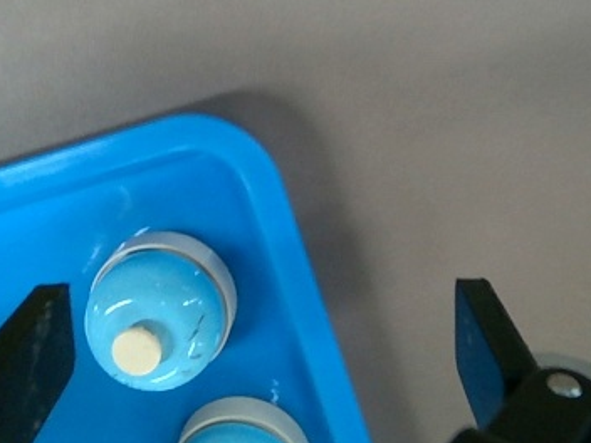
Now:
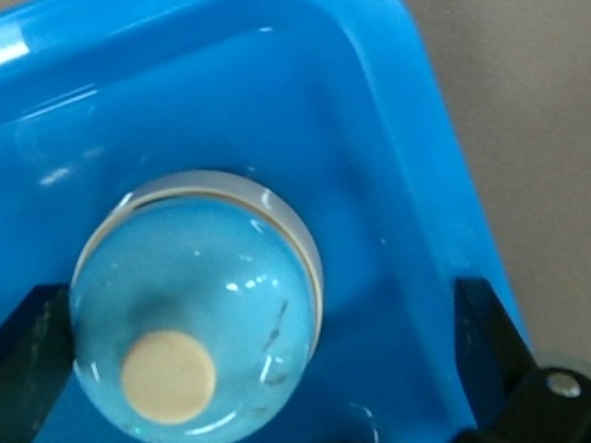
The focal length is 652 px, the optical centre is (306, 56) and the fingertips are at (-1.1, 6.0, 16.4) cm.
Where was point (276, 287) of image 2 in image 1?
[200, 305]
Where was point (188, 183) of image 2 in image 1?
[159, 241]
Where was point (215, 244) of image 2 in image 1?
[169, 280]
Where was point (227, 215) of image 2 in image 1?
[178, 263]
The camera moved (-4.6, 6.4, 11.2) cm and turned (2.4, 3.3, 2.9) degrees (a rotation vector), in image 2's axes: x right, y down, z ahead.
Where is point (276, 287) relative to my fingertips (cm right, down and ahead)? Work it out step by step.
Match in image 1: (200, 305)
Lens distortion: small
With the camera's turn undone = (200, 305) rotated by (-2.4, -3.3, -2.9) degrees = (173, 346)
Disparity in x = 173 - 276 = -103 px
Pixels from centre = 173 - 306 = -133 px
Depth = (focal length * move right - pixels from centre * move ahead) / disparity = (652 * (-4.6) - (-133) * 11.2) / (-103) = (-2999.2 - (-1489.6)) / (-103) = -1509.6 / (-103) = 14.7 cm
Right of the camera = (x - centre x) * depth / focal length = (276 - 306) * 14.7 / 652 = -0.7 cm
Down from the camera = (y - centre y) * depth / focal length = (287 - 56) * 14.7 / 652 = 5.2 cm
Offset = (right, down, depth) - fingertips = (-0.7, 5.2, 14.7) - (-1.1, 6.0, 16.4) = (0.4, -0.8, -1.7) cm
If I closed now, would that point be between the fingertips? yes
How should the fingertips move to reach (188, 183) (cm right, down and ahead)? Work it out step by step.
Match in image 1: (159, 241)
Lens distortion: small
With the camera's turn undone = (159, 241) rotated by (-2.4, -3.3, -2.9) degrees = (127, 282)
Disparity in y = 282 - 183 = 99 px
Pixels from centre = 282 - 56 = 226 px
Depth = (focal length * move down - pixels from centre * move ahead) / disparity = (652 * 6.4 - 226 * 11.2) / 99 = (4172.8 - 2531.2) / 99 = 1641.6 / 99 = 16.6 cm
Right of the camera = (x - centre x) * depth / focal length = (188 - 306) * 16.6 / 652 = -3.0 cm
Down from the camera = (y - centre y) * depth / focal length = (183 - 56) * 16.6 / 652 = 3.2 cm
Offset = (right, down, depth) - fingertips = (-3.0, 3.2, 16.6) - (-1.1, 6.0, 16.4) = (-1.9, -2.8, 0.2) cm
If I closed now, would that point be between the fingertips? no
